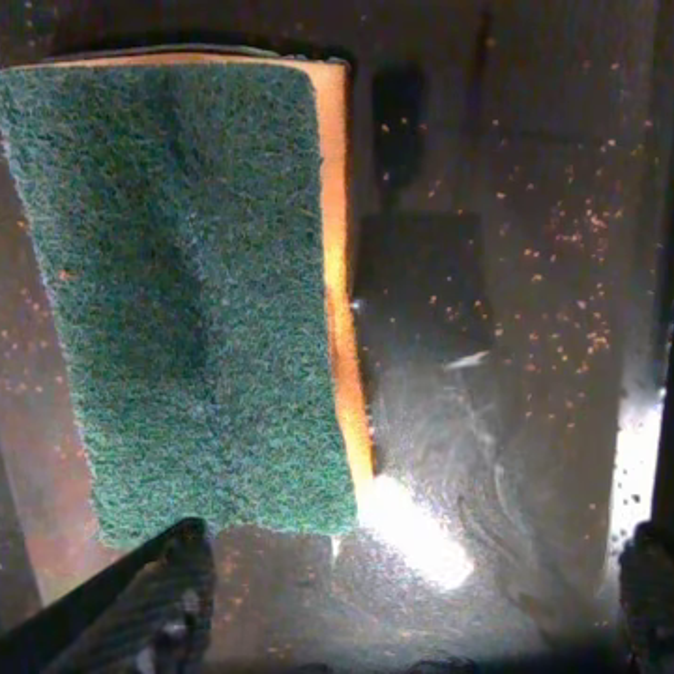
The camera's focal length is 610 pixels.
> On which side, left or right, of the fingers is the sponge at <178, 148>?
Left, judging by the image.
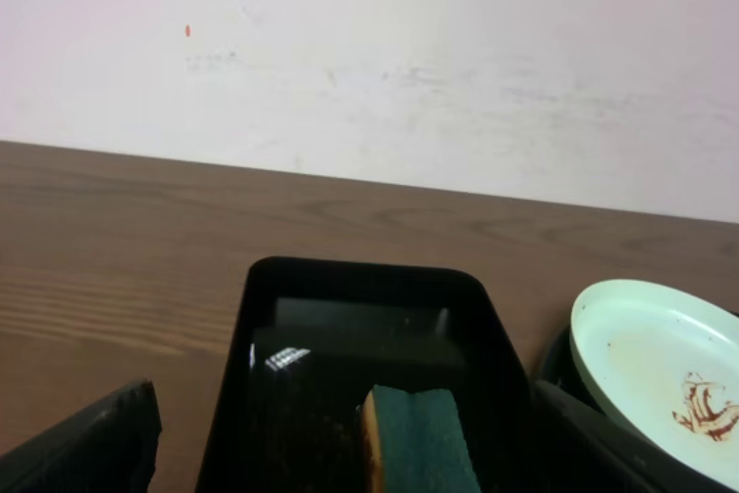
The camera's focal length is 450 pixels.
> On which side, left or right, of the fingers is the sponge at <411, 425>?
Right, judging by the image.
